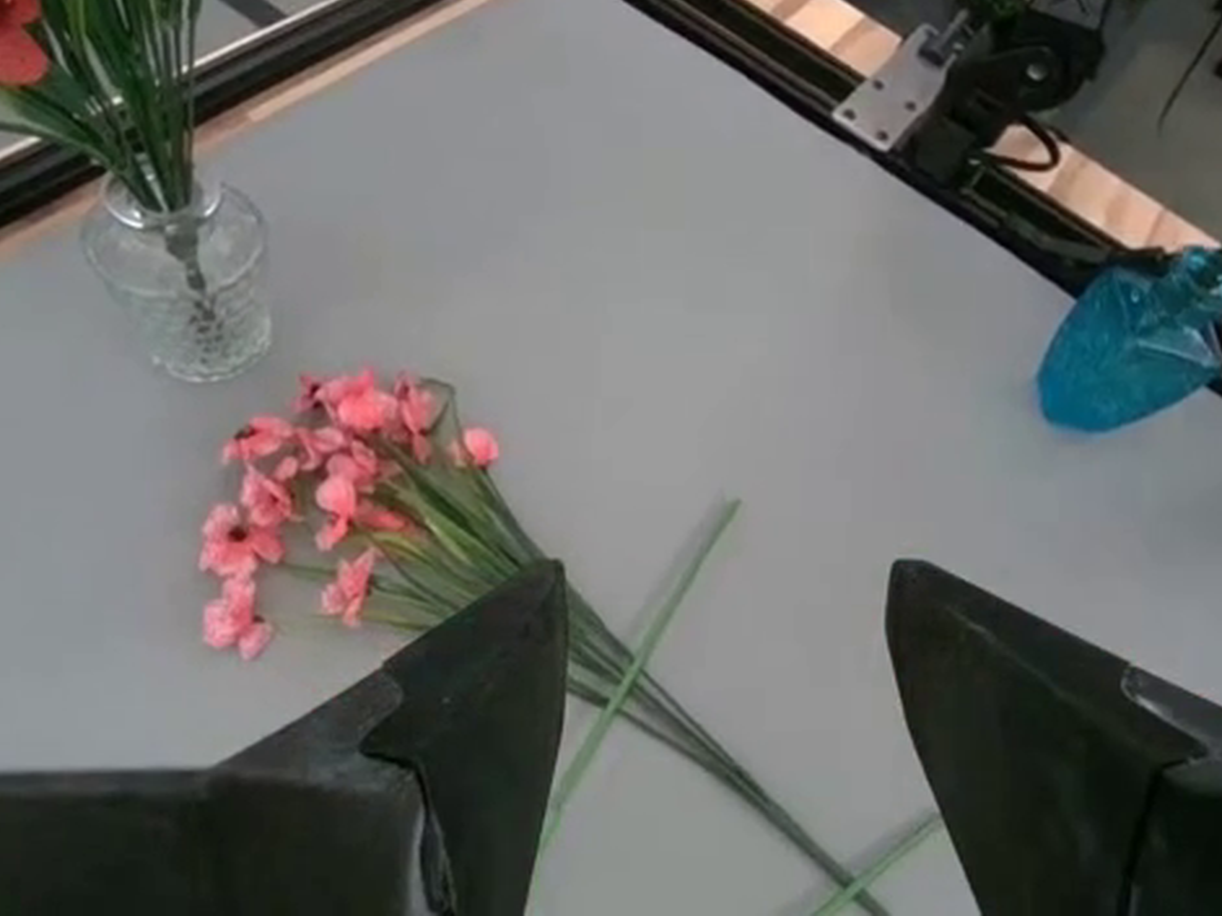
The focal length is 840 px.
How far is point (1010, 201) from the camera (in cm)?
64.2
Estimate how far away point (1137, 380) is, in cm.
50.7
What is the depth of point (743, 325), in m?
0.523
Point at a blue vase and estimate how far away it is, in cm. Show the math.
Pixel: (1132, 346)
Edges: (1113, 265), (1169, 405)
Apparent size = √((1169 − 1113)² + (405 − 265)²) = 151 px
True size ≈ 9.1 cm
Distance from the camera = focal length × true size / apparent size = 840 × 9.1 / 151 = 50.6 cm
